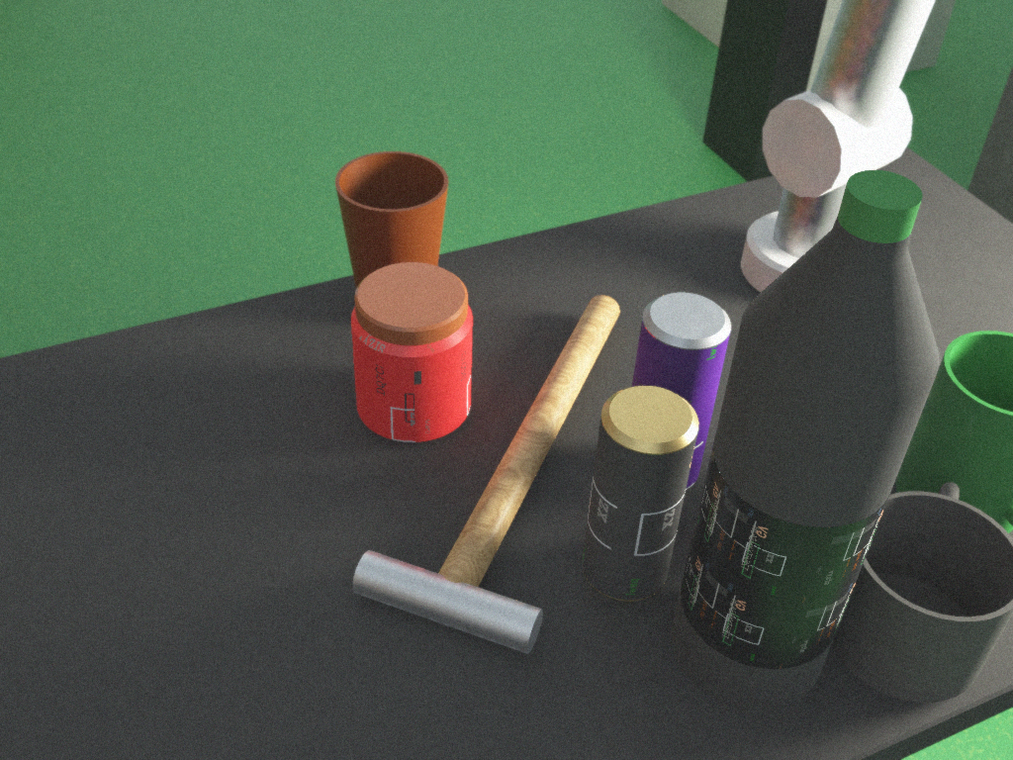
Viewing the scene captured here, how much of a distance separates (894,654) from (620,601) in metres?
0.16

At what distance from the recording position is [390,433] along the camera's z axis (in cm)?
76.7

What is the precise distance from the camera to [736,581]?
0.57 metres

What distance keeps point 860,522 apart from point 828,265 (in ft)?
0.44

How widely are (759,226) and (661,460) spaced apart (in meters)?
0.39

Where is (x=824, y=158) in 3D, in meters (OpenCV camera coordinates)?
(0.230, -0.160, 0.820)

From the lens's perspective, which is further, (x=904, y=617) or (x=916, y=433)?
(x=916, y=433)

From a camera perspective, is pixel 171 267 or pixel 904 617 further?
pixel 171 267

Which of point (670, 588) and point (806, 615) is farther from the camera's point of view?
point (670, 588)

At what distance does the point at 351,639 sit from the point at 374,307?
8.20 inches

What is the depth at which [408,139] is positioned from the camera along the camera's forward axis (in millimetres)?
2419

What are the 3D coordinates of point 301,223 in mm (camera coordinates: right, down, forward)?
(-393, -300, 2168)

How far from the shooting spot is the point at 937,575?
689mm

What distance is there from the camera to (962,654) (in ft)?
2.00

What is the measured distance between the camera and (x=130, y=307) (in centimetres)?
195.7

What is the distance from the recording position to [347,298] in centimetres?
89.4

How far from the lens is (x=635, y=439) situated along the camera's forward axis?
597mm
